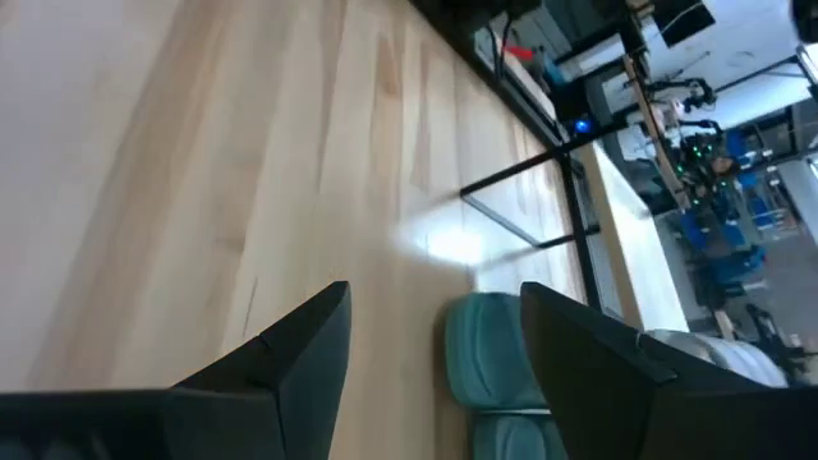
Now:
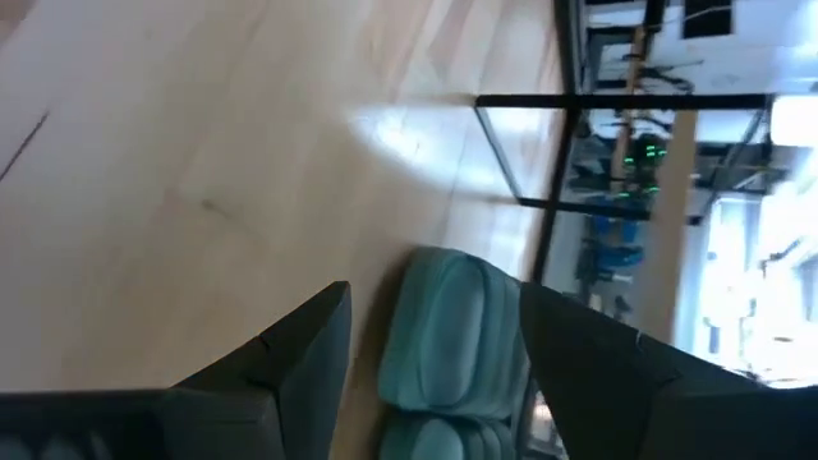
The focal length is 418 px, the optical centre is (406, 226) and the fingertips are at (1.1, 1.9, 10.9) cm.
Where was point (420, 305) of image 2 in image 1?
[461, 333]
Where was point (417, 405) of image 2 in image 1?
[488, 402]
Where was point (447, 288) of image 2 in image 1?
[483, 320]
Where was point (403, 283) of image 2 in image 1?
[446, 325]
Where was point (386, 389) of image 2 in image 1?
[459, 394]
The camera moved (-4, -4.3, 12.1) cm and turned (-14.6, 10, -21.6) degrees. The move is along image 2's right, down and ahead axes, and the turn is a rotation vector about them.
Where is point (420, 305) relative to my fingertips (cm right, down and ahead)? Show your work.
Match in image 1: (461, 333)
Lens distortion: small
Corrected for the turn = (461, 333) rotated by (14.6, -10, 21.6) degrees = (366, 225)
Shift in y = 225 - 305 = -80 px
Pixels from centre = 225 - 226 = -1 px
Depth = (focal length · move down - pixels from centre · move ahead) / shift = (418 · (-4.3) - (-1) · 12.1) / (-80) = (-1797.4 - (-12.1)) / (-80) = -1785.3 / (-80) = 22.3 cm
Right of the camera = (x - centre x) · depth / focal length = (420 - 406) · 22.3 / 418 = 0.7 cm
Down from the camera = (y - centre y) · depth / focal length = (305 - 226) · 22.3 / 418 = 4.2 cm
From the fingertips = (right, down, depth) - fingertips = (0.7, 4.2, 22.3) - (1.1, 1.9, 10.9) = (-0.4, 2.3, 11.4) cm
Between the fingers? no
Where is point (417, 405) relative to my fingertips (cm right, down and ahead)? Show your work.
Match in image 1: (488, 402)
Lens distortion: small
Corrected for the turn = (488, 402) rotated by (14.6, -10, 21.6) degrees = (366, 291)
Shift in y = 291 - 405 = -114 px
Pixels from centre = 291 - 226 = 65 px
Depth = (focal length · move down - pixels from centre · move ahead) / shift = (418 · (-4.3) - 65 · 12.1) / (-114) = (-1797.4 - 786.5) / (-114) = -2583.9 / (-114) = 22.7 cm
Right of the camera = (x - centre x) · depth / focal length = (417 - 406) · 22.7 / 418 = 0.6 cm
Down from the camera = (y - centre y) · depth / focal length = (405 - 226) · 22.7 / 418 = 9.7 cm
From the fingertips = (right, down, depth) - fingertips = (0.6, 9.7, 22.7) - (1.1, 1.9, 10.9) = (-0.5, 7.8, 11.8) cm
Between the fingers? no
